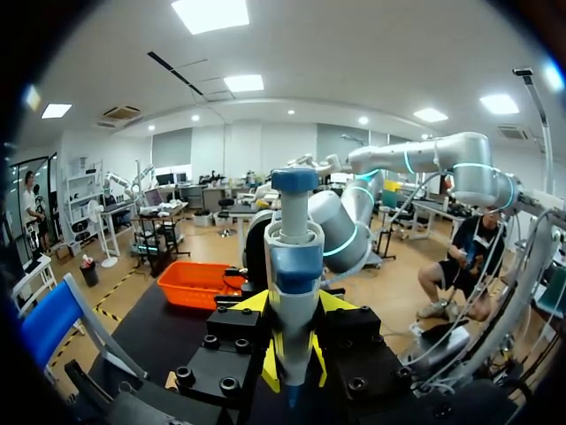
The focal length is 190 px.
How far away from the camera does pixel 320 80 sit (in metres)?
2.373

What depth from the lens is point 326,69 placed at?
2.006 metres

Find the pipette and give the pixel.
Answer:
[293, 256]

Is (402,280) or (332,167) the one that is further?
(402,280)

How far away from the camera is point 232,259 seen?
7.752 feet

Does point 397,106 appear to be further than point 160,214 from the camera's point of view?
Yes

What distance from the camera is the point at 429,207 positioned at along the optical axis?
8.620 ft

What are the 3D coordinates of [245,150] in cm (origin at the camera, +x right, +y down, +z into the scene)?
(-127.8, -196.8, 481.4)

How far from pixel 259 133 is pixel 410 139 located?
502.7 centimetres

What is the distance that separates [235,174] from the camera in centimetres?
497.6

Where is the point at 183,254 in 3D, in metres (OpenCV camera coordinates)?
(-1.569, 0.479, 2.375)

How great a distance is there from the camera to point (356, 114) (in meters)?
3.727

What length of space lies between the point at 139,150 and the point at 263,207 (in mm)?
5407

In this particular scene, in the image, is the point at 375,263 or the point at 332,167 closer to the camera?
the point at 332,167

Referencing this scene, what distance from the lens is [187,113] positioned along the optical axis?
10.842ft

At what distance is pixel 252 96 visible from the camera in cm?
306.4

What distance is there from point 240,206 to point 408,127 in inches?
186.26

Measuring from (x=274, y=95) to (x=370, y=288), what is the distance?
364.2cm
